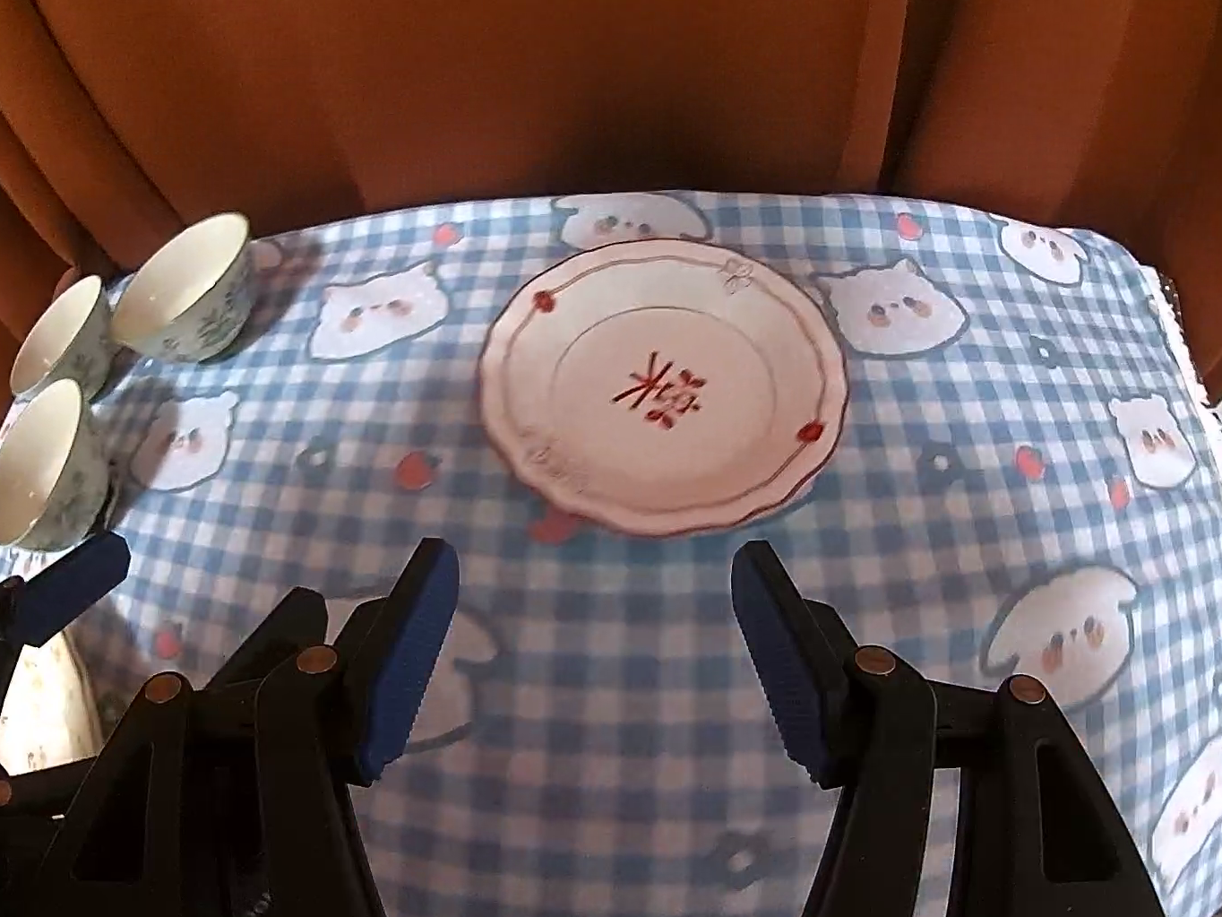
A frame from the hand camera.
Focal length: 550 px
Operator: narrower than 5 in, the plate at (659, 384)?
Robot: no
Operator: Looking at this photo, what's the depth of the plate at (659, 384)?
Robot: about 11.1 in
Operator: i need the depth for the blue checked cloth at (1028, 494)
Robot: about 9.1 in
